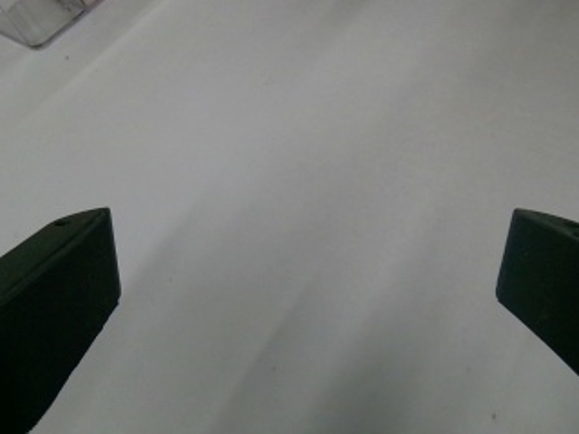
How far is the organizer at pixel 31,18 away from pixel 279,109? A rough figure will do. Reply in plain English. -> The direct distance between the organizer at pixel 31,18 and pixel 279,109 works out to 17 cm.
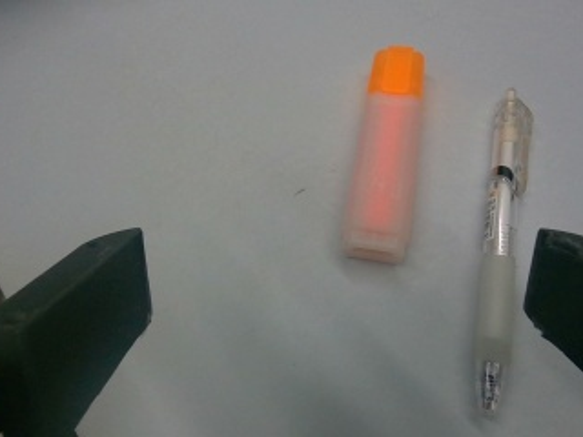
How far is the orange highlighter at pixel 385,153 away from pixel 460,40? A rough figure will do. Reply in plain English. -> The direct distance between the orange highlighter at pixel 385,153 and pixel 460,40 works out to 11 cm.
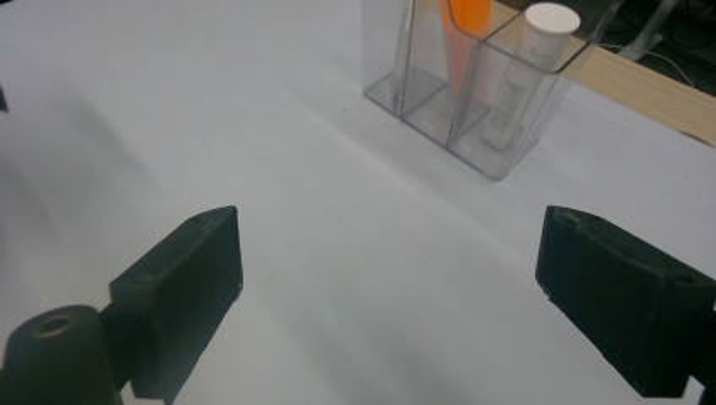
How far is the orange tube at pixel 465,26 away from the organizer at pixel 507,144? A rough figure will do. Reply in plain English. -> The direct distance between the orange tube at pixel 465,26 and the organizer at pixel 507,144 works out to 7 cm.
